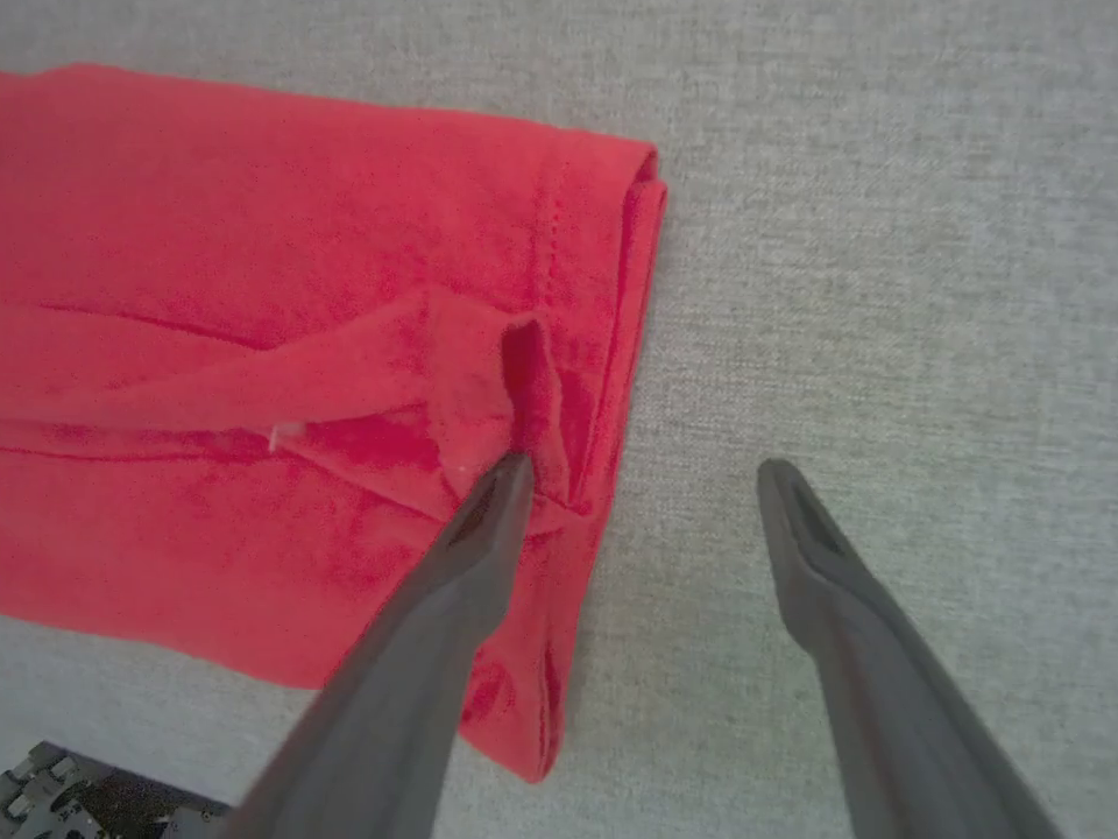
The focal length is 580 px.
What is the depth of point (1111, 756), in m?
0.103
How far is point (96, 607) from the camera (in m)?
0.140
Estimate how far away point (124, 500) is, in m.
0.131
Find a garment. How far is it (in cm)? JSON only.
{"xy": [225, 290], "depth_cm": 12.0}
